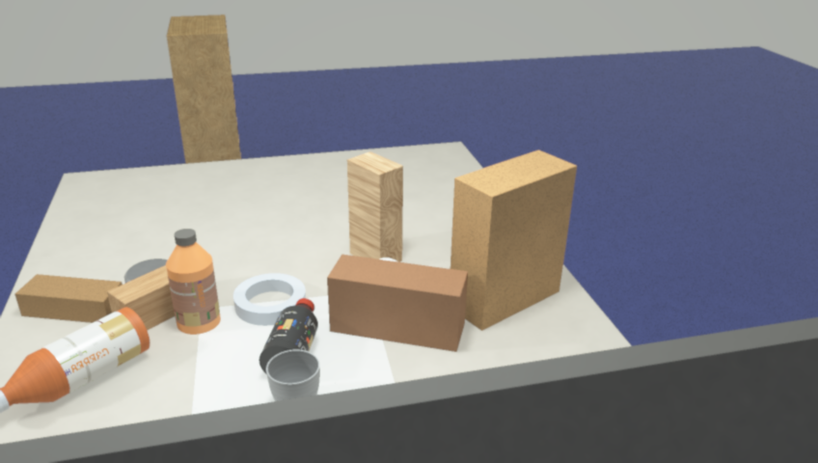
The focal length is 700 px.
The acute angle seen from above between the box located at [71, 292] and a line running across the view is 7°.
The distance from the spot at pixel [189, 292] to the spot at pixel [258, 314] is 11cm.
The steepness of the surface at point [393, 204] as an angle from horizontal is 90°.
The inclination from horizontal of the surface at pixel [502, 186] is 1°.
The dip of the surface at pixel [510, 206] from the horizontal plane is 90°.
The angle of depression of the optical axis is 29°.
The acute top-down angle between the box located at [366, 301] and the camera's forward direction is 77°.
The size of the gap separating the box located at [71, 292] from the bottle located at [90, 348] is 5cm.
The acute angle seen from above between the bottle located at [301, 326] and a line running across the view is 83°.
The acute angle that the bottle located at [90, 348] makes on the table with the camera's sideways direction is 51°.
